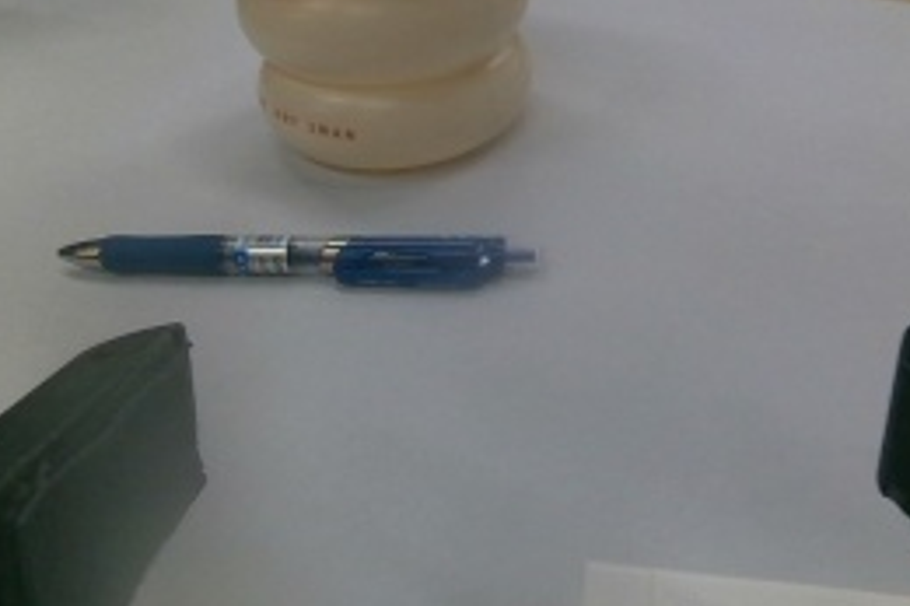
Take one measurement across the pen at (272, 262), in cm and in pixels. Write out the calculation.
Real span ~ 14.5 cm
Endpoints: (75, 262), (530, 262)
Span in the image = 530 - 75 = 455 px
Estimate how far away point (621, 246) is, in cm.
23.1
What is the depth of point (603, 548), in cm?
15.5
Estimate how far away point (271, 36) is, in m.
0.244
